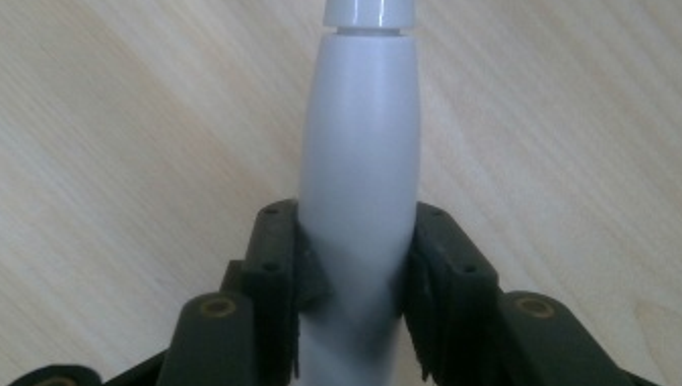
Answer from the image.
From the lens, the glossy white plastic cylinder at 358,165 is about 0.082 meters away.
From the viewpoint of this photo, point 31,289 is 0.142 meters away.
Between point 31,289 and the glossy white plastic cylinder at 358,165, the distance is 0.131 meters.
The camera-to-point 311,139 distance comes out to 0.085 meters.
